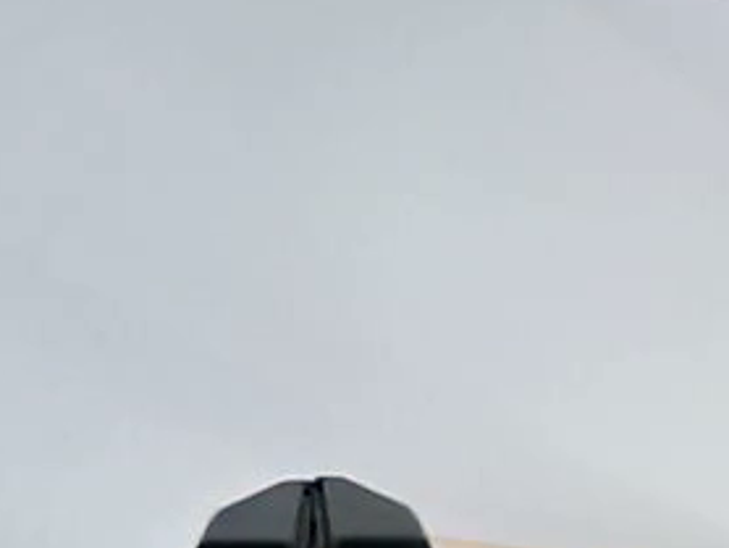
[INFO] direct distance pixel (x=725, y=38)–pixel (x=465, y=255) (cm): 13.9
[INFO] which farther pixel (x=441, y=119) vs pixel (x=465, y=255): pixel (x=441, y=119)
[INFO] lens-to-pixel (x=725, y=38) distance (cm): 26.0
